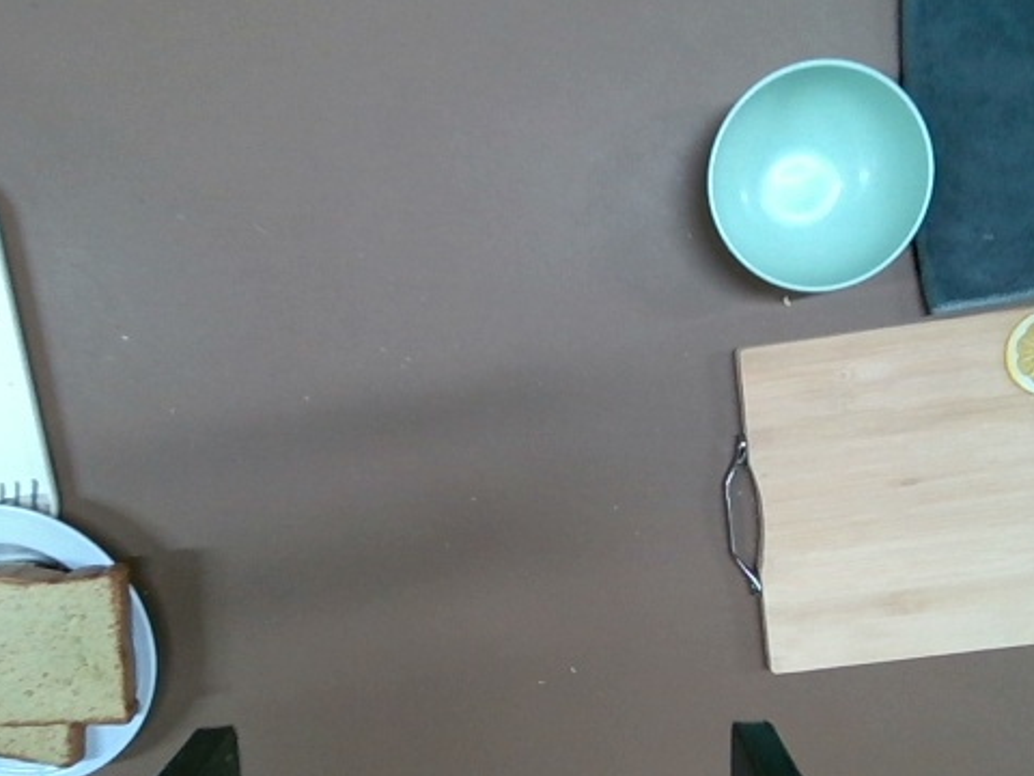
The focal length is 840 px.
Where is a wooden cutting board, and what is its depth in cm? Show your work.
Position in the image: (933, 496)
Edge pixels: (974, 317), (1012, 645)
Size in pixels = √((1012 − 974)² + (645 − 317)²) = 330 px
Real size ≈ 23.5 cm
Distance = focal length × real size / size in pixels = 840 × 23.5 / 330 = 59.8 cm
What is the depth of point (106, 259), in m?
0.57
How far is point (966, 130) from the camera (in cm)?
53.2
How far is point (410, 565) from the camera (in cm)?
60.6
